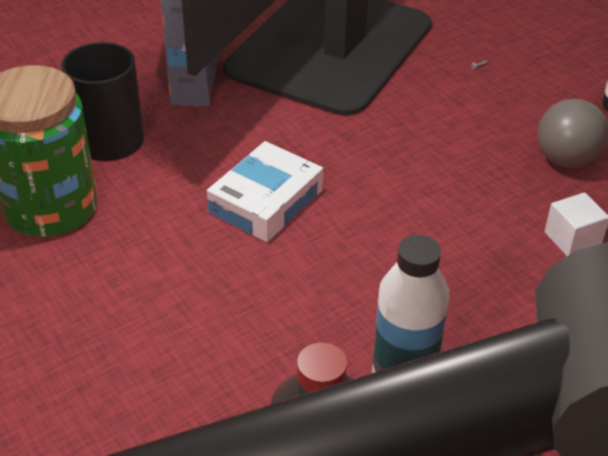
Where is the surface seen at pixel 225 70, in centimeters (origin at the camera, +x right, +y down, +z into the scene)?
(-8.4, -16.9, 108.9)

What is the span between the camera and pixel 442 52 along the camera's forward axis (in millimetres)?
1134

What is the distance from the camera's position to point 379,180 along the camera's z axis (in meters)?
0.972

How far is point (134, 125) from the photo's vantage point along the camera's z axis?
0.980m

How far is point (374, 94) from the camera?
1.064 m

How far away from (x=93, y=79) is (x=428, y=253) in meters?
0.448

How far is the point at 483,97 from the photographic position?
1.072 m

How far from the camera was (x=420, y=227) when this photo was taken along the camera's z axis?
0.924m

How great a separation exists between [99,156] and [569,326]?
0.698 m

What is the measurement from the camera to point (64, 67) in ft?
3.091

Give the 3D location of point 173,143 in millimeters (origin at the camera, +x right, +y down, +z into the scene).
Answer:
(-130, -84, 1009)

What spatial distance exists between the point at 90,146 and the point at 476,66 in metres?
0.428

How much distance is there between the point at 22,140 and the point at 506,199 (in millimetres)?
443

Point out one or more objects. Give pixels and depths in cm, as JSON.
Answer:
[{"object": "ball", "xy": [573, 133], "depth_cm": 94.2}, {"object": "mug", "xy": [107, 98], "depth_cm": 93.9}]

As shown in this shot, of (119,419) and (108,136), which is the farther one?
(108,136)

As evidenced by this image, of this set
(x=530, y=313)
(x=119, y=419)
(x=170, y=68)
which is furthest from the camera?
(x=170, y=68)

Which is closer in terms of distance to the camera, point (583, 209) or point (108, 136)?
point (583, 209)

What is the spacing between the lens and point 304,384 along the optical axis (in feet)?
2.012
